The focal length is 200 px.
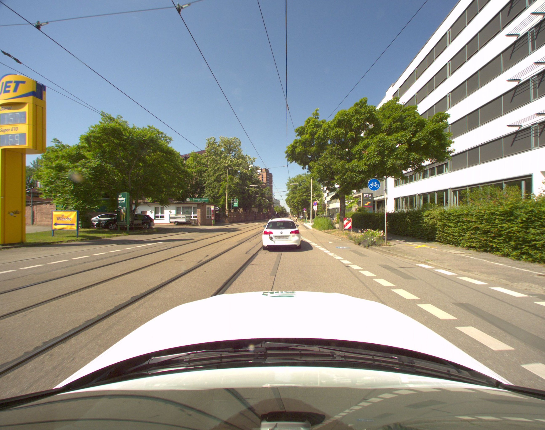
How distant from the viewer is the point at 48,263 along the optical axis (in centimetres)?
694

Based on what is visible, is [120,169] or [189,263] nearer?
[189,263]

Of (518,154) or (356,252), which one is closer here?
(356,252)

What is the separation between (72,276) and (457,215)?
13754mm

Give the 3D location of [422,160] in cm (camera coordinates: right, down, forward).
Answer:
(809, -290, 1125)

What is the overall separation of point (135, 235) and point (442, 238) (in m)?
20.2

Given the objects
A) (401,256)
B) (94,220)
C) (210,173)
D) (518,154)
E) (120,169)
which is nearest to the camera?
(401,256)

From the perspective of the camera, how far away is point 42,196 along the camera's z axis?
14760 mm

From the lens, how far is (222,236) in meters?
15.7

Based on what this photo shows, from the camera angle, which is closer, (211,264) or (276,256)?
(211,264)

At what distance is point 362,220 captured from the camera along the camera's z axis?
70.2ft

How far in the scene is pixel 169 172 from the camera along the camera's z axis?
853 inches

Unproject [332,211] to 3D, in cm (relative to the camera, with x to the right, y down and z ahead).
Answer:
(1923, -77, 6941)

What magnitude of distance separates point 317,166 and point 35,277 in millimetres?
12830

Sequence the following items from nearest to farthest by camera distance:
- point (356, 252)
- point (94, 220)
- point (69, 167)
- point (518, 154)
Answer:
point (356, 252)
point (518, 154)
point (69, 167)
point (94, 220)

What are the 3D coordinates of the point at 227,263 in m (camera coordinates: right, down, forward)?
(-1.61, 1.61, 6.72)

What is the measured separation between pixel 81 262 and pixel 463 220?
14631 millimetres

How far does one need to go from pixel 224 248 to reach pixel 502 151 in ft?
68.0

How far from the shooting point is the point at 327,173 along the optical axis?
14914 millimetres

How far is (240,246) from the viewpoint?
10459mm

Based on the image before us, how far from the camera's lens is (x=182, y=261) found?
6.98 metres

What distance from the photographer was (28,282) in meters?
4.86

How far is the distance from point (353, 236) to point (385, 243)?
182 cm
